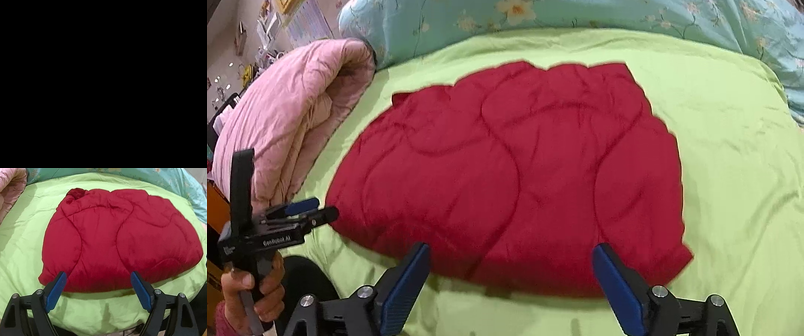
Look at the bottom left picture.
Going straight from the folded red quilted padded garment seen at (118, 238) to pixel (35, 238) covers 25 centimetres.
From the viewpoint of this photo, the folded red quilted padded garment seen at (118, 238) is 16 centimetres away.
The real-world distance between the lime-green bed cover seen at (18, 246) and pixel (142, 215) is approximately 38 centimetres.
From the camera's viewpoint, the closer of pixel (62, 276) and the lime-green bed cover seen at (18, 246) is pixel (62, 276).
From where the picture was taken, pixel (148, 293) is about 7 centimetres away.
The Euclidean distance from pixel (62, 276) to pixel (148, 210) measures 24 centimetres.
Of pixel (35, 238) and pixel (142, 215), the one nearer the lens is pixel (142, 215).
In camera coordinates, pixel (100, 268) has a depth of 15 centimetres.
